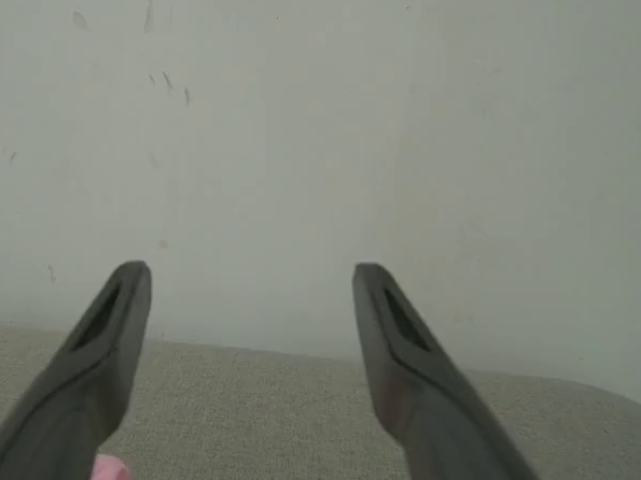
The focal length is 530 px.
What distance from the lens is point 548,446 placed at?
1.225 feet

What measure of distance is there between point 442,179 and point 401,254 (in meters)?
0.082

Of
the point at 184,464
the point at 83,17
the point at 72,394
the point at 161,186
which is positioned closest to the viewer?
the point at 72,394

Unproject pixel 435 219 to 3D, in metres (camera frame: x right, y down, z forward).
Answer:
(0.107, -0.020, 0.520)

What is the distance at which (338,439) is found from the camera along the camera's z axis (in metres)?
0.349

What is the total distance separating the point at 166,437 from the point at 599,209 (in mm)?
431

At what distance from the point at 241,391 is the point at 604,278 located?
37.3 cm

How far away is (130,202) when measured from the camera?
1.662ft

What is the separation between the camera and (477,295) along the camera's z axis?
0.549 meters

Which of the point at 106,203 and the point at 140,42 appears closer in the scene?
the point at 140,42

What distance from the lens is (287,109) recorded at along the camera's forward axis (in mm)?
478

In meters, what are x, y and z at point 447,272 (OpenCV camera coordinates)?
(0.122, 0.031, 0.540)

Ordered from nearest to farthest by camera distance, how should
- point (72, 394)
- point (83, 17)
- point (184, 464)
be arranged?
point (72, 394), point (184, 464), point (83, 17)

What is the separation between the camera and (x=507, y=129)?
1.625ft

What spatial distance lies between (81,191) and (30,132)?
72 millimetres

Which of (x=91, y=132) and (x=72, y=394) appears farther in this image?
(x=91, y=132)

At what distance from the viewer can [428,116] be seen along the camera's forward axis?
487 millimetres

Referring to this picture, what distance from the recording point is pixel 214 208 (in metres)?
0.511

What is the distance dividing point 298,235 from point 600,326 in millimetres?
313

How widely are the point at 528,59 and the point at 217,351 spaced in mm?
365

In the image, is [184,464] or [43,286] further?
[43,286]

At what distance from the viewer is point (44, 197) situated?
1.645ft

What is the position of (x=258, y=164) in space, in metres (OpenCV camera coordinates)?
(-0.059, -0.071, 0.495)
